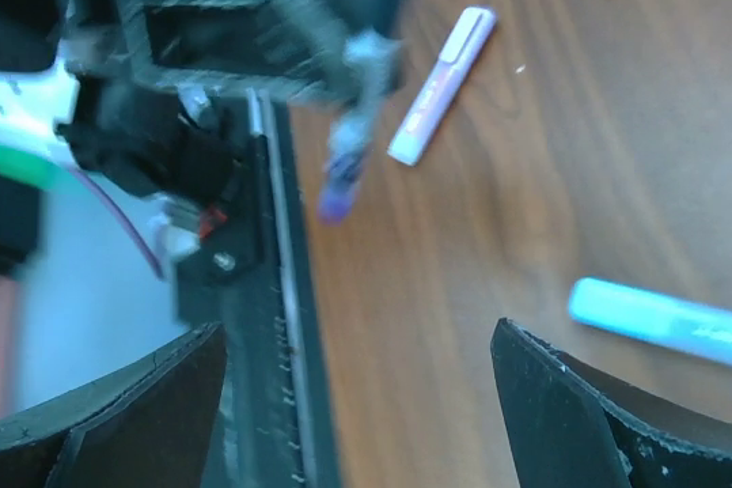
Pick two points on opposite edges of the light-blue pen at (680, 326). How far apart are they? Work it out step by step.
Actual size ≈ 2.3 cm
Edge pixels: (675, 349), (687, 302)
Size in the image = √((687 - 675)² + (349 - 302)²) = 49 px
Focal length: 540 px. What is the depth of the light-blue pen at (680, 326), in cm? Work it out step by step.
Depth = focal length · actual size / size in the image = 540 · 2.3 / 49 = 25.3 cm
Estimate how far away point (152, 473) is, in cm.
9.7
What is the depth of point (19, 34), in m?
0.240
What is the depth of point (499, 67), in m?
0.359
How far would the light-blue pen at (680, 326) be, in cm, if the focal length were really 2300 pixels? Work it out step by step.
Depth = focal length · actual size / size in the image = 2300 · 2.3 / 49 = 108.0 cm
